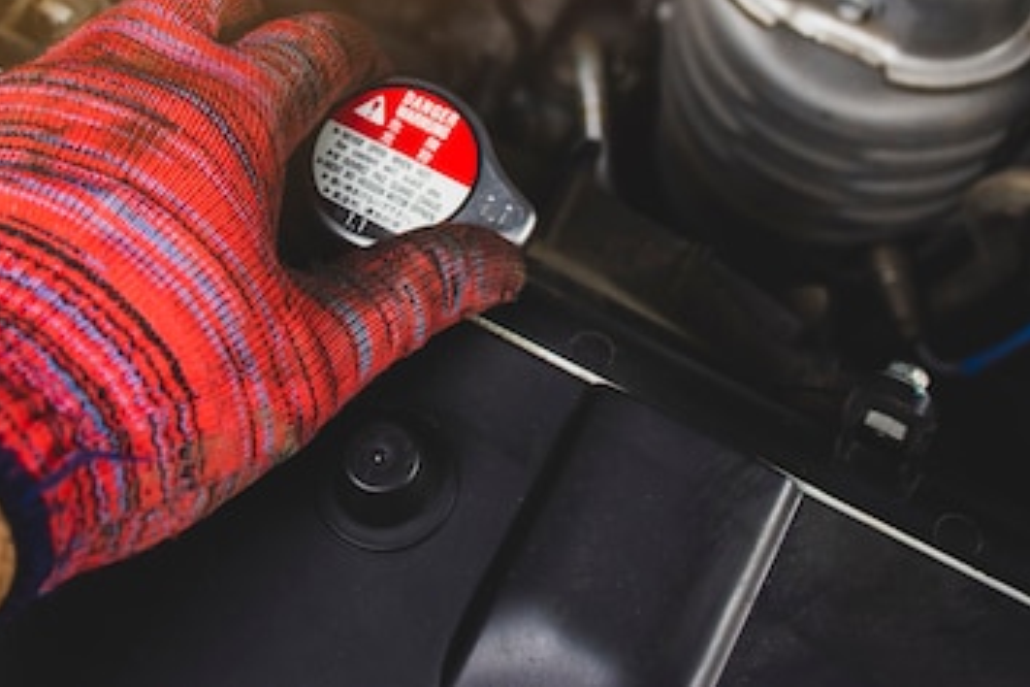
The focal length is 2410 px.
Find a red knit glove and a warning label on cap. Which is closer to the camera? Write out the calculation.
Red knit glove: pixel (129, 275), depth ≈ 56.8 cm
Warning label on cap: pixel (394, 161), depth ≈ 65.2 cm
Depths: 56.8 < 65.2
Closer: red knit glove
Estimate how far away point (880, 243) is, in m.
0.779
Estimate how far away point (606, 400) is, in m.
0.614
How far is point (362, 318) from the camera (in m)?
0.596
